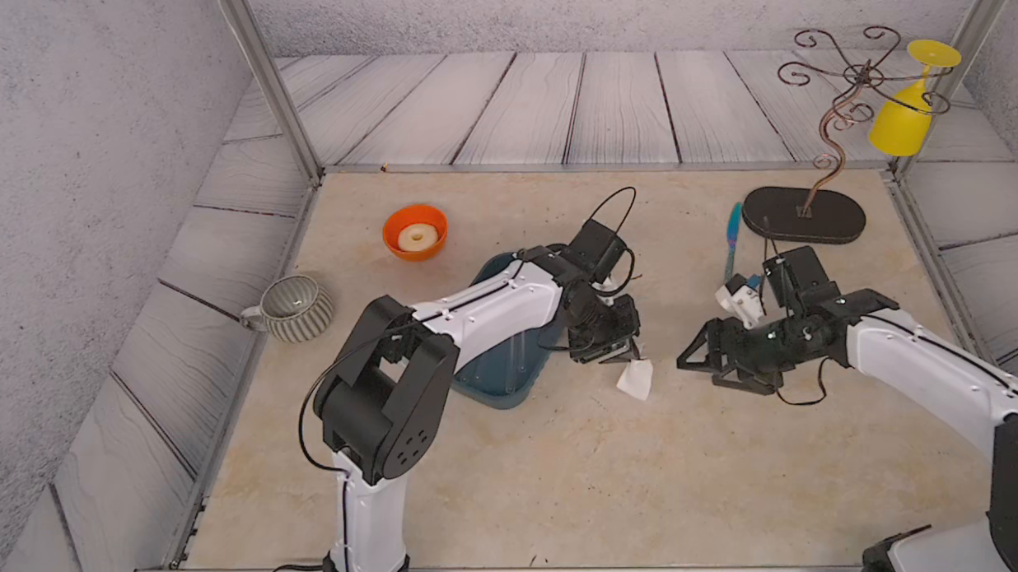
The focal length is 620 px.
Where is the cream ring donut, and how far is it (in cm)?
(413, 237), 107.6 cm
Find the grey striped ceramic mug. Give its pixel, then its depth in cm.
(281, 312), 100.8 cm
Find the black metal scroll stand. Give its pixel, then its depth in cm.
(819, 216), 112.9 cm
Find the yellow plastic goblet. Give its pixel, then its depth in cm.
(901, 126), 98.8 cm
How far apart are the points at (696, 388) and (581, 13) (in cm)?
62.5
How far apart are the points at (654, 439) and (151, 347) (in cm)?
68.0
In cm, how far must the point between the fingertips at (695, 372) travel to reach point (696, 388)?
10.6
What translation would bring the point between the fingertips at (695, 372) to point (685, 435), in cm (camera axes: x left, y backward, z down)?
0.5, -4.5, 10.2
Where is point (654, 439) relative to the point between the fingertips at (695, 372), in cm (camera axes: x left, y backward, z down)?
5.1, -3.9, 10.6
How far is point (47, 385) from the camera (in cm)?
63.9
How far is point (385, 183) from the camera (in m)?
1.23
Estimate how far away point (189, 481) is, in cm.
88.6
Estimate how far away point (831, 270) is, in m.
1.08
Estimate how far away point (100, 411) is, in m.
0.71
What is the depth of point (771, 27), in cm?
104.7
